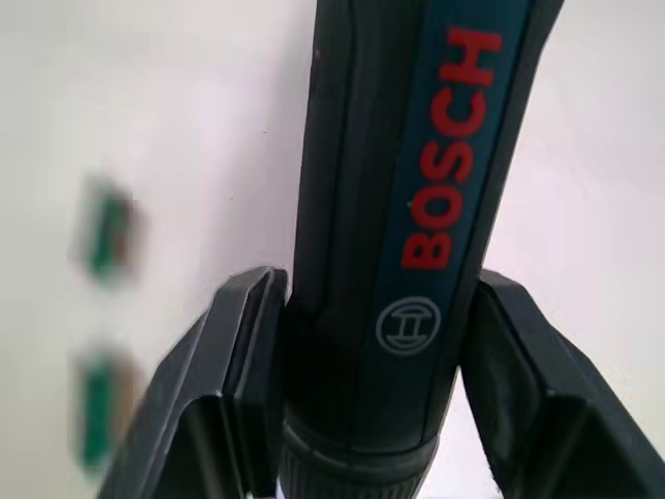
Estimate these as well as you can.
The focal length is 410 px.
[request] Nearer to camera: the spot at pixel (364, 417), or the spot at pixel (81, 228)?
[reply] spot at pixel (364, 417)
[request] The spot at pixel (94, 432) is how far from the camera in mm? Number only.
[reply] 169
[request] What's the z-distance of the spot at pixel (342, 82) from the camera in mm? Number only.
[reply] 61
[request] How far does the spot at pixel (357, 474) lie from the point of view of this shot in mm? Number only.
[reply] 80
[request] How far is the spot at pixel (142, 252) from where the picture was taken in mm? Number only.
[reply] 199
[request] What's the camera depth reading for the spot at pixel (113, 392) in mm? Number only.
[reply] 175
